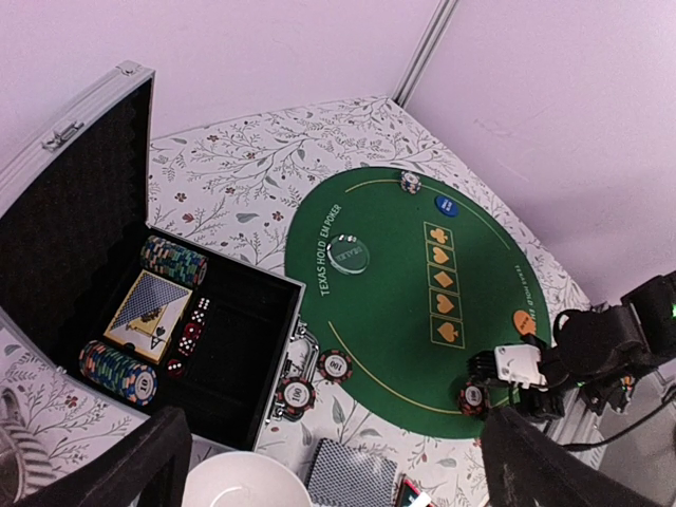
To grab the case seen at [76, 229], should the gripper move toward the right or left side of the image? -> left
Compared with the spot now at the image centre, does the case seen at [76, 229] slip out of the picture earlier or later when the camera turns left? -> later
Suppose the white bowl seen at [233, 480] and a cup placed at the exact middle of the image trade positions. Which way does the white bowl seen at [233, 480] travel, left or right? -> right
